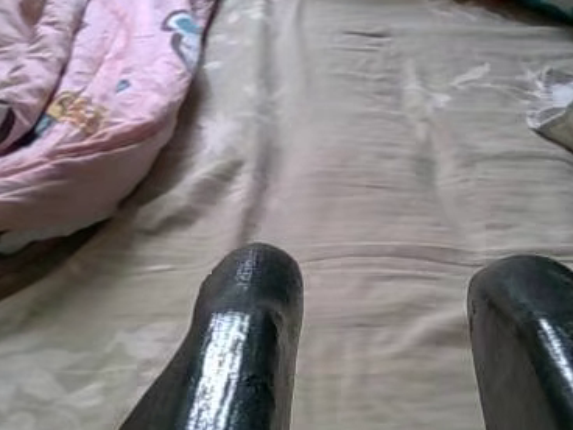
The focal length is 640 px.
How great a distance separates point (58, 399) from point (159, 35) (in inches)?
17.11

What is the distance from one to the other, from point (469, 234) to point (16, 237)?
13.29 inches

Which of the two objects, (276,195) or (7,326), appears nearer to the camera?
(7,326)

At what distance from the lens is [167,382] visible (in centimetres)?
6.8

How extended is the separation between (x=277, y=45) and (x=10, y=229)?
0.445 meters

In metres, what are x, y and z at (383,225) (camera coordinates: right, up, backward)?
(0.079, -0.009, -0.509)

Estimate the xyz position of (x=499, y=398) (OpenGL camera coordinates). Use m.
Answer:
(0.030, -0.026, -0.085)

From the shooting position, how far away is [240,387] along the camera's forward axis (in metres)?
0.064

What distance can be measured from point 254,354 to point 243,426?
0.033 feet

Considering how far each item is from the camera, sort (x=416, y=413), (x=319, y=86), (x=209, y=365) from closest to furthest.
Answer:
(x=209, y=365) < (x=416, y=413) < (x=319, y=86)

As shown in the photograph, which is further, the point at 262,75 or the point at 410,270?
the point at 262,75

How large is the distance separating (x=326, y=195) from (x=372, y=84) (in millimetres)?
220

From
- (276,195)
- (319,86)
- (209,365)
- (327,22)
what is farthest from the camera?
(327,22)

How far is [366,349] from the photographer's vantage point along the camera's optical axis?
1.313ft

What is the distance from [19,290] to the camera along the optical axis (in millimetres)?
438

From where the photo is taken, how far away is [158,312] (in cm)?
42.7

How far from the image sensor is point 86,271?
456 millimetres

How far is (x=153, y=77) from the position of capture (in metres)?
0.615

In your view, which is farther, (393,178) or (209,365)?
(393,178)

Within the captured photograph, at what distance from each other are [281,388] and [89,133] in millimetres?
531

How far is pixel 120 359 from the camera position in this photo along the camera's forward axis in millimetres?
396

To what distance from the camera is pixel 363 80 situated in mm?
714

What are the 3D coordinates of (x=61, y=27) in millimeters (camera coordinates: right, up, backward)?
(-248, 207, -725)
